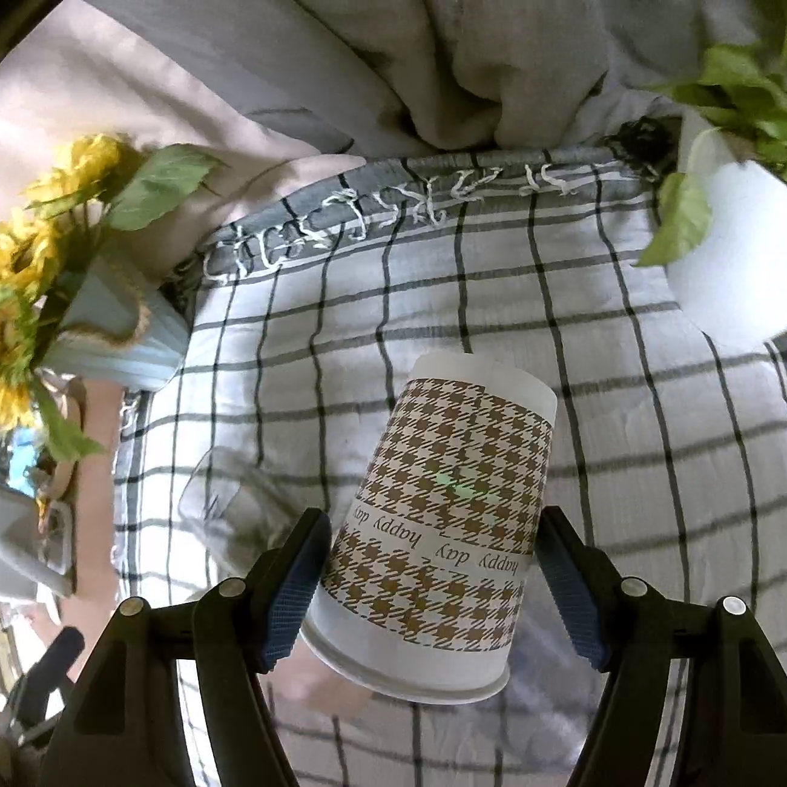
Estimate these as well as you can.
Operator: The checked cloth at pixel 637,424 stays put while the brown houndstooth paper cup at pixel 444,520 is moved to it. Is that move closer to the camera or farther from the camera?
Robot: farther
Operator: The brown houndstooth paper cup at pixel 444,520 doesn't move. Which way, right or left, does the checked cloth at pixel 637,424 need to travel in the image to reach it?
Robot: left
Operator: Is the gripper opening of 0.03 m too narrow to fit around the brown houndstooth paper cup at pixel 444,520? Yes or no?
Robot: Yes.
